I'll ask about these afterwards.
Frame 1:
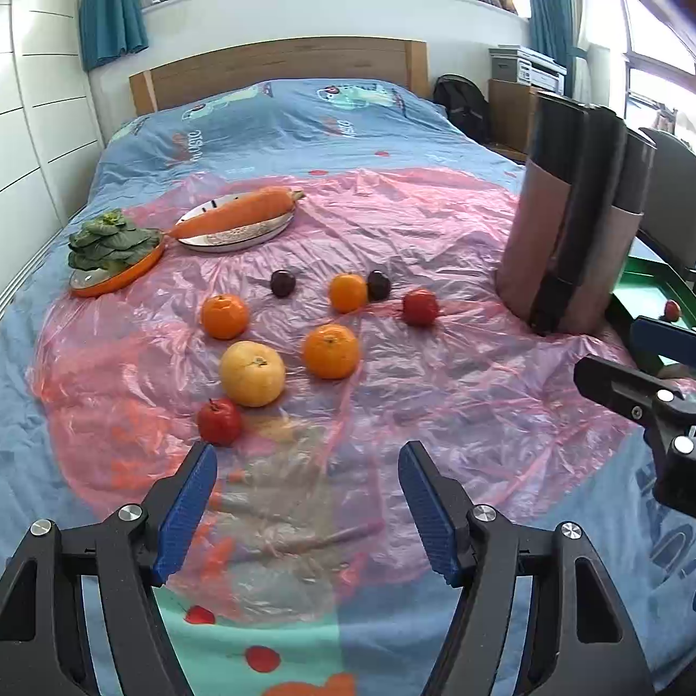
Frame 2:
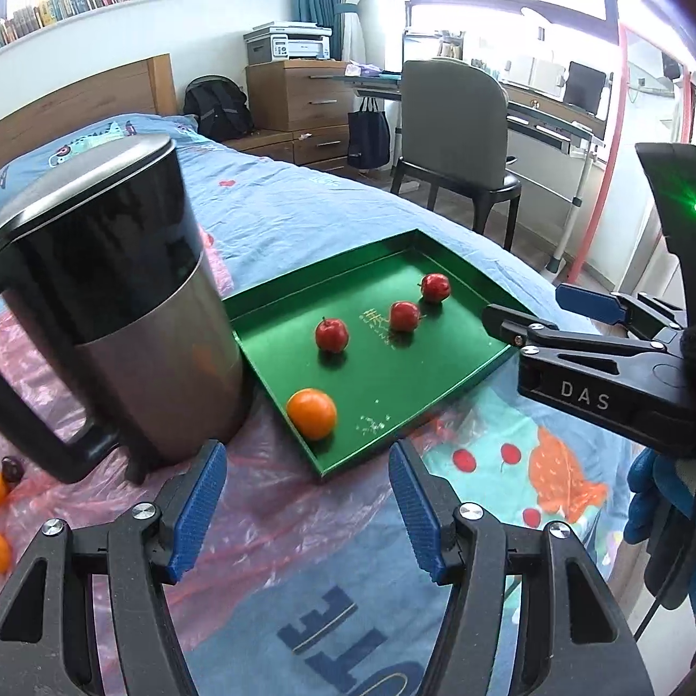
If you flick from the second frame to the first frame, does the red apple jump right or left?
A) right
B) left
B
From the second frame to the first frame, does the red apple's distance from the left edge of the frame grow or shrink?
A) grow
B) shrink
B
